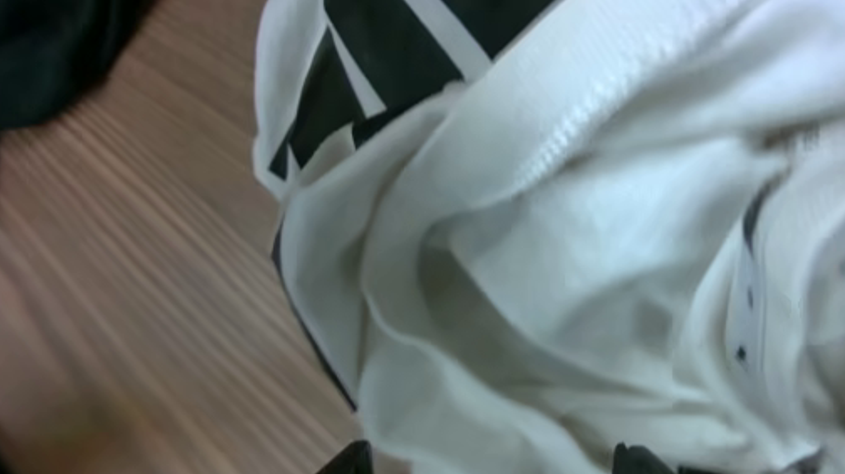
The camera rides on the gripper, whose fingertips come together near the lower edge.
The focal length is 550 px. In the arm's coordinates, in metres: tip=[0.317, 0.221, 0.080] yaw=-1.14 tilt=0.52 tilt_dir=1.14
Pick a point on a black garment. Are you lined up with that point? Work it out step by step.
Black garment: at (59, 17)
Going straight down, the gripper lands at: (595, 372)
Offset right in the picture ≈ -0.261 m
Offset up in the picture ≈ 0.146 m
Picture right, in the arm's axes = (cos(yaw), sin(yaw)) = (cos(-1.14), sin(-1.14)) = (0.418, -0.909)
Picture up, in the arm's axes = (-sin(yaw), cos(yaw)) = (0.909, 0.418)
Move = offset right × picture right + offset up × picture up = -0.261 × (0.418, -0.909) + 0.146 × (0.909, 0.418) = (0.024, 0.298) m
New position = tip + move = (0.317, 0.221) + (0.024, 0.298) = (0.341, 0.519) m
Length of the move = √(0.024² + 0.298²) = 0.299 m
Lined up (within 0.02 m)? 0.299 ≥ 0.02, so no
